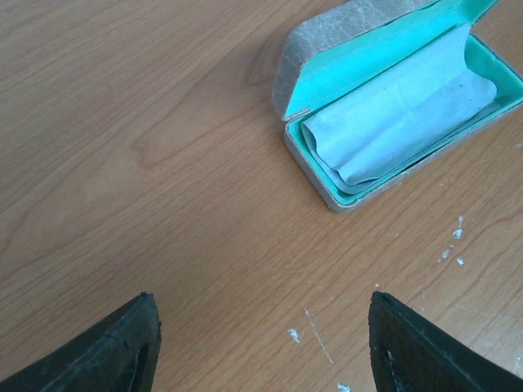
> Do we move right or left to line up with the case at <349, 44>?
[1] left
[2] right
[2]
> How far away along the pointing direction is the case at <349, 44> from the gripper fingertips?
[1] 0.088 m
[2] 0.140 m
[1]
